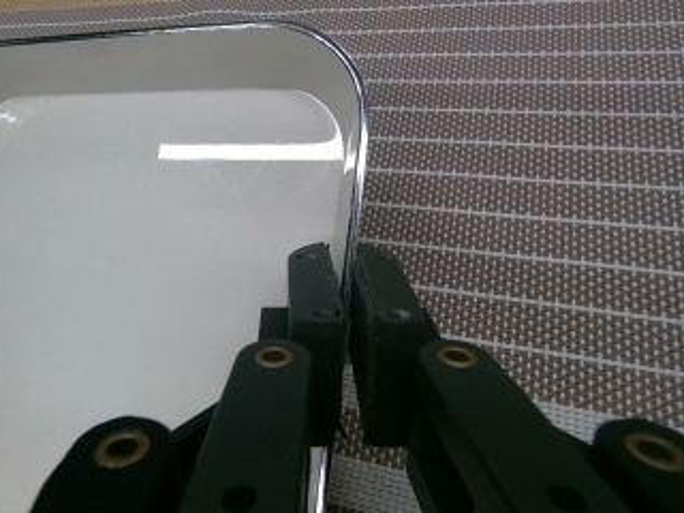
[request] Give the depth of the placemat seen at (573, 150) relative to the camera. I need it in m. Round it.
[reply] Around 0.14 metres
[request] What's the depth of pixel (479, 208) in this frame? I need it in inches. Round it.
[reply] Around 6 inches
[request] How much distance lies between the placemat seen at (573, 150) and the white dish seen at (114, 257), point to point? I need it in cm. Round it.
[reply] Around 14 centimetres
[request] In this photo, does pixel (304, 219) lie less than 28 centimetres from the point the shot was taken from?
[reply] Yes
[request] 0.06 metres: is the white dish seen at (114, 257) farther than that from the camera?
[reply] Yes
